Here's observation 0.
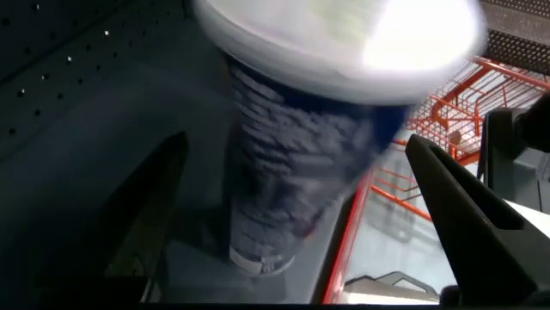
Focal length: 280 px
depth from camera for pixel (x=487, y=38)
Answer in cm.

70.8 centimeters

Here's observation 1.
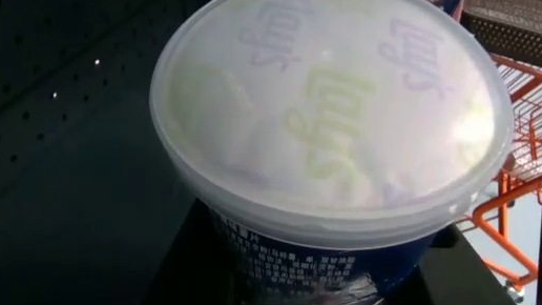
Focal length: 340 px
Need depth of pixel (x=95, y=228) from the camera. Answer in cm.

23.2 centimeters

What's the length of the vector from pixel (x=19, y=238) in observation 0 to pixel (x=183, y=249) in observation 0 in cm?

10.9 centimeters

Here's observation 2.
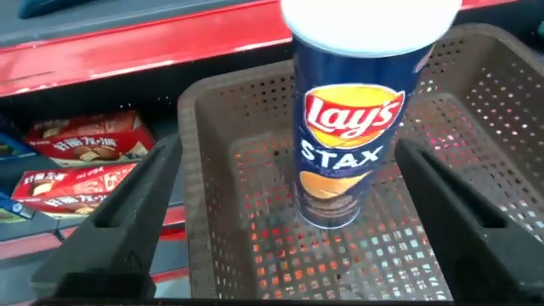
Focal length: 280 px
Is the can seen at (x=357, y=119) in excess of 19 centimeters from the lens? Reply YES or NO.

NO

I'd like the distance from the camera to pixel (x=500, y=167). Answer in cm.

29.5 centimeters

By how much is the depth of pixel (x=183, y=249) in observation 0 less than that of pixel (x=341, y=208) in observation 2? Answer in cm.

3.1 centimeters

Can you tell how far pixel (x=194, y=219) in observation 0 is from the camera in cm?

21.9 centimeters

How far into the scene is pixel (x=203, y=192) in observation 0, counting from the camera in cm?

23.2 centimeters

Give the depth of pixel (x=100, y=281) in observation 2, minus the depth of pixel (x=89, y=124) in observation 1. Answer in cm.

-21.9 centimeters

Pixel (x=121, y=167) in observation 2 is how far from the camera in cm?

51.1 centimeters

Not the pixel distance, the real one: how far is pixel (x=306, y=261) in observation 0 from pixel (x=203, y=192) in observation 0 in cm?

9.9 centimeters

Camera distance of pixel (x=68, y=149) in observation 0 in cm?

23.1 centimeters

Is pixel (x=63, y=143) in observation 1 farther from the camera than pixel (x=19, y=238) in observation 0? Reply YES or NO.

YES

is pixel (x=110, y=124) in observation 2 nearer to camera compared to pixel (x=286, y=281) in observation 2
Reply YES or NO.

NO

